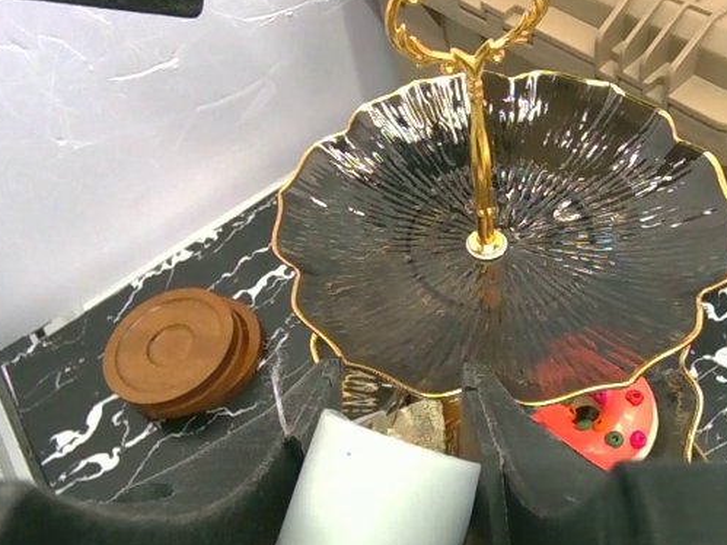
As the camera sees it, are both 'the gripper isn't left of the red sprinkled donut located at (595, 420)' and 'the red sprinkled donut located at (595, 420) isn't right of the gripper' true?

no

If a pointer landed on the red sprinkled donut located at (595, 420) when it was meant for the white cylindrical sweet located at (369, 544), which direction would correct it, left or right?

left

